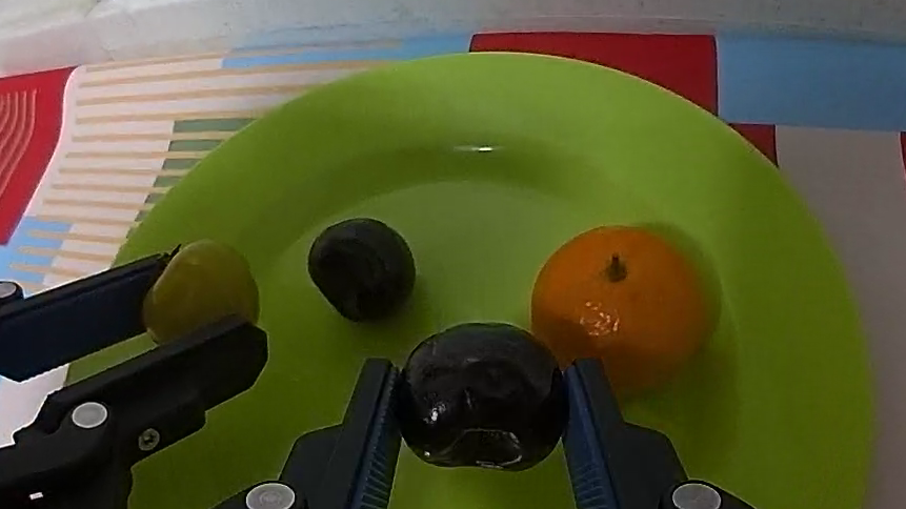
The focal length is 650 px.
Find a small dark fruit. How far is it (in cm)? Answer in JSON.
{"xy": [363, 269], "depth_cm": 16.5}
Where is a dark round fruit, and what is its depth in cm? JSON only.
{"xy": [480, 411], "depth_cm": 10.6}
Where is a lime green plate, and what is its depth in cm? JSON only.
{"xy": [779, 489], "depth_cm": 12.3}
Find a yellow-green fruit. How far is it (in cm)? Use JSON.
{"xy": [198, 286], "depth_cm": 14.1}
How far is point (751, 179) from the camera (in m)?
0.168
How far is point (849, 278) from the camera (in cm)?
16.5
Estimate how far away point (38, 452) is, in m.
0.085
